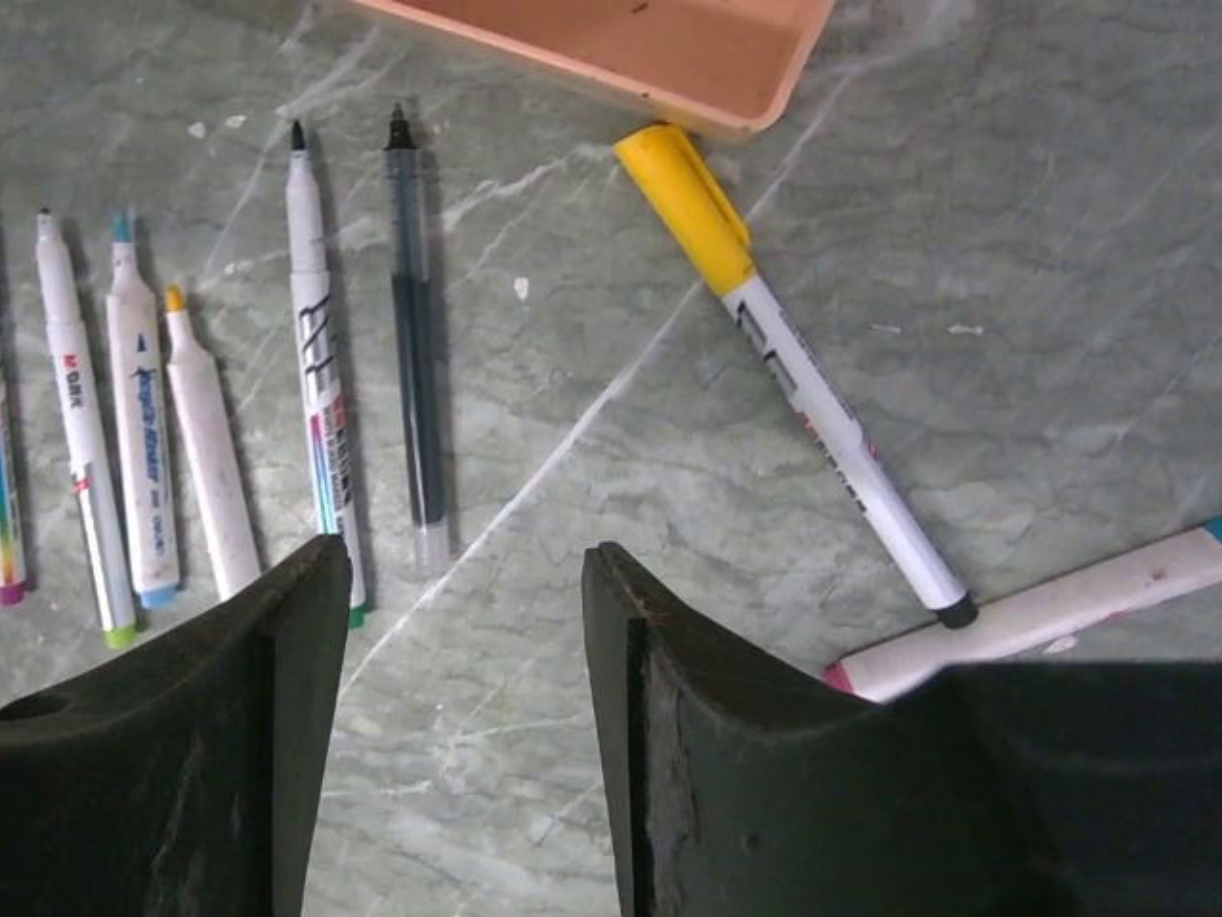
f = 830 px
the yellow cap near (659, 157) depth value ... 7 inches
